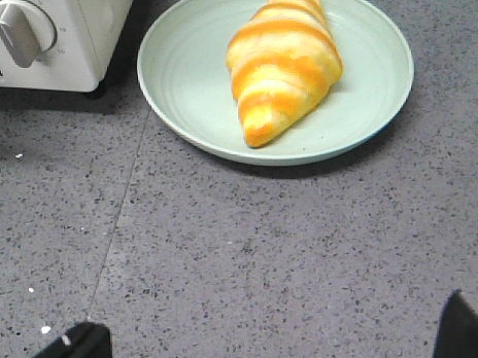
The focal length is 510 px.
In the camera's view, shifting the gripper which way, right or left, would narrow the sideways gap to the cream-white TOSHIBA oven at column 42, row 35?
left
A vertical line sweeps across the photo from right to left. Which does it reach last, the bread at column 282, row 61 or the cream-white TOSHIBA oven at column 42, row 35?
the cream-white TOSHIBA oven
